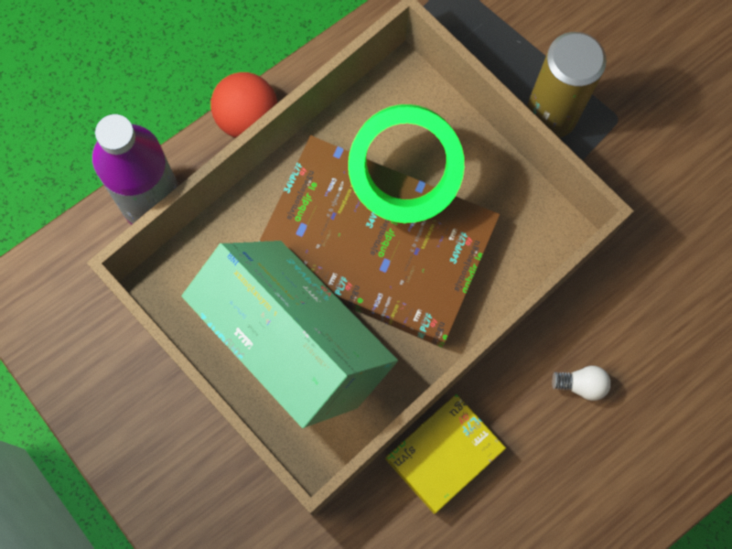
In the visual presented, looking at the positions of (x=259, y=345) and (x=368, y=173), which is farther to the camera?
(x=368, y=173)

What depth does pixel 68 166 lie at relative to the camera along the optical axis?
1814 mm

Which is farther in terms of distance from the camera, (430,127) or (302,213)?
(302,213)

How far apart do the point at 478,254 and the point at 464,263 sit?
0.016 metres

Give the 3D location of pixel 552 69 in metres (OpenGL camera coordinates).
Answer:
(0.167, 0.183, -0.970)

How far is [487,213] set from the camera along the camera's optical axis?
1.037m

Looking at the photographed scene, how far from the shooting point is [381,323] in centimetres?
103.9

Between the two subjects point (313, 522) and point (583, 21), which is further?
point (583, 21)

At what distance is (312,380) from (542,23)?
1.577 ft

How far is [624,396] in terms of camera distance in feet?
3.373

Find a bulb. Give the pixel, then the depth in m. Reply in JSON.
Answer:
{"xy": [584, 382], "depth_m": 1.002}

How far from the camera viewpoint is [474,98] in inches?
42.50

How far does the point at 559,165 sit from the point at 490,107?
0.301 ft

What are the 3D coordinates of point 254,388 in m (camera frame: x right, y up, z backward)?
(-0.105, -0.107, -1.021)

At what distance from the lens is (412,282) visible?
1018mm

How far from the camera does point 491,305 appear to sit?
104.5 centimetres

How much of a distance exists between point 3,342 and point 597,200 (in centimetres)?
57.9

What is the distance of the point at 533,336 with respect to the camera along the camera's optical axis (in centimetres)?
104.2
